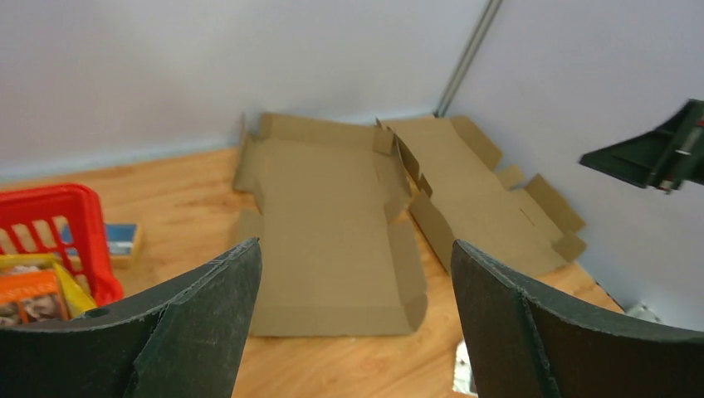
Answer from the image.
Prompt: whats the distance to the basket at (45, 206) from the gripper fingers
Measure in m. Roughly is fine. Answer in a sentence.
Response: From the fingertips, the distance to the basket at (45, 206) comes to 0.38 meters.

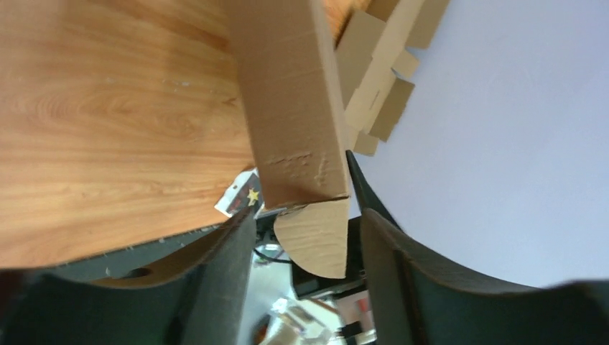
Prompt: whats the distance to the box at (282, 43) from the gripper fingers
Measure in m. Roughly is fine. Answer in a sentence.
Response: From the fingertips, the distance to the box at (282, 43) comes to 0.11 meters.

